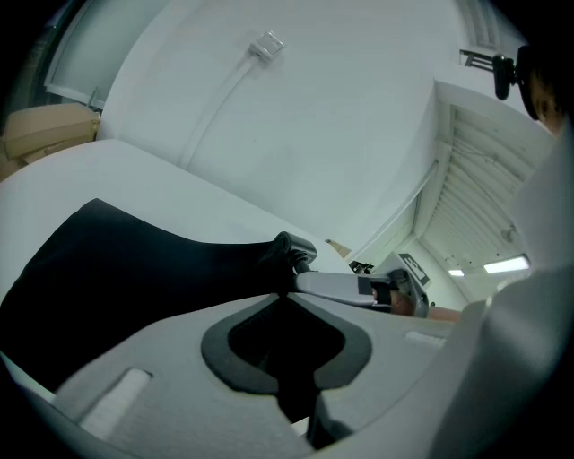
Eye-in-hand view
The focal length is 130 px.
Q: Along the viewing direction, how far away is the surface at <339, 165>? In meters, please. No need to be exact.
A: roughly 0.66 meters
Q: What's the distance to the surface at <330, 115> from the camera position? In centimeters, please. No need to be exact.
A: roughly 47 centimeters
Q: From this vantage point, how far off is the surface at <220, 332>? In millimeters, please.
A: roughly 54 millimeters
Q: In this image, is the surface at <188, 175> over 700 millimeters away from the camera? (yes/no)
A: no
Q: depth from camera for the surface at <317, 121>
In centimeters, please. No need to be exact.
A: roughly 47 centimeters
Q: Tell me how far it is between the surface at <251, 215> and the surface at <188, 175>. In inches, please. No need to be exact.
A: roughly 10 inches
